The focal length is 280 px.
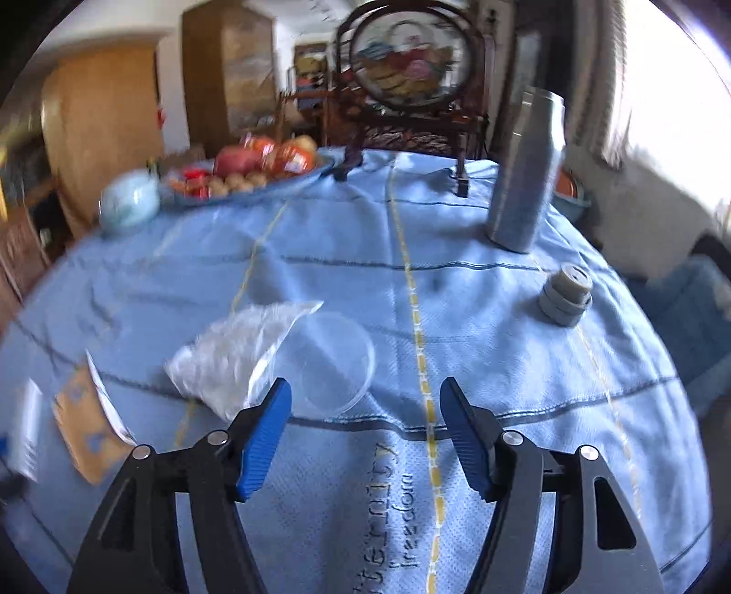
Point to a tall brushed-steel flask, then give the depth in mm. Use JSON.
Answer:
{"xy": [526, 172], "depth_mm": 234}

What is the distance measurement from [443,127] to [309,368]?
0.431 metres

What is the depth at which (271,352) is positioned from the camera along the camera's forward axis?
140 mm

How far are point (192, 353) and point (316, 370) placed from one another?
86 millimetres

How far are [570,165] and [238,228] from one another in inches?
62.98

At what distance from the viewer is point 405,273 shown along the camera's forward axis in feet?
0.818

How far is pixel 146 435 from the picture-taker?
12.7 cm

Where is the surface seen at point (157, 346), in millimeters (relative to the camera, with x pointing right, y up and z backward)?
(-169, -28, -179)

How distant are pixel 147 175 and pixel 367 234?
1.403 ft

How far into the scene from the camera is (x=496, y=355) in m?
0.182

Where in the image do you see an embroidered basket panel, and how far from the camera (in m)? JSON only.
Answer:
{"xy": [414, 73], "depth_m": 0.330}

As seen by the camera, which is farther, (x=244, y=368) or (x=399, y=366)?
(x=399, y=366)

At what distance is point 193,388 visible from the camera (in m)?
0.141

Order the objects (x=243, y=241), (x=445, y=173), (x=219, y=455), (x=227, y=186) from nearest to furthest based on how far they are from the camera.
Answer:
(x=219, y=455) < (x=243, y=241) < (x=227, y=186) < (x=445, y=173)

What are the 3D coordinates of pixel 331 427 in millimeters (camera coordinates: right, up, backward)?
(-20, -64, -145)

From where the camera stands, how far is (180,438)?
130 mm

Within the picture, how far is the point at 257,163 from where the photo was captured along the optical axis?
435 millimetres

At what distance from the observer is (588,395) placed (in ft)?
0.496

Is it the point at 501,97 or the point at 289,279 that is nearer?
the point at 289,279
